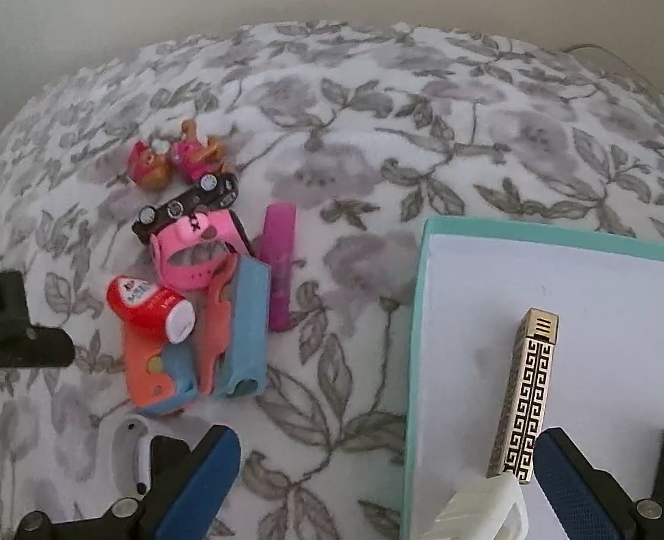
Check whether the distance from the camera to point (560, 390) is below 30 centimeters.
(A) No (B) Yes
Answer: B
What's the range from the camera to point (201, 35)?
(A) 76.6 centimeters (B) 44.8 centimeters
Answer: B
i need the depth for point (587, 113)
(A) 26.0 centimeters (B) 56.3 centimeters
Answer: A
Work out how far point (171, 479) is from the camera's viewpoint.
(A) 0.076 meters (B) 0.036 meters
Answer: A
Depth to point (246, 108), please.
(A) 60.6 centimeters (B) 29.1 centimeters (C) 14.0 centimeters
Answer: B
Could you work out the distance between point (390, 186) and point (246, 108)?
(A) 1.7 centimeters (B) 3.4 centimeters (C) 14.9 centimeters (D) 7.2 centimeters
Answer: C
